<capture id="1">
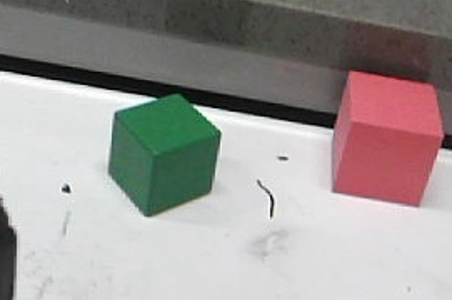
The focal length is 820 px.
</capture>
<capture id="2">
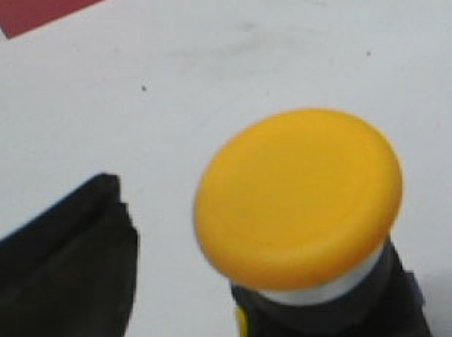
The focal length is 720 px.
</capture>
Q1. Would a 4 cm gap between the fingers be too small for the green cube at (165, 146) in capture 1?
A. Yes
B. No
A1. A

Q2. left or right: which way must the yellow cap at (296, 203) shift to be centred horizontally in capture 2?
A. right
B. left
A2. B

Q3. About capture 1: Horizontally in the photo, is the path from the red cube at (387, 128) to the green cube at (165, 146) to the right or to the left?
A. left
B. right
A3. A

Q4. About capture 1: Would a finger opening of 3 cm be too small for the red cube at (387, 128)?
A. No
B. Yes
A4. B

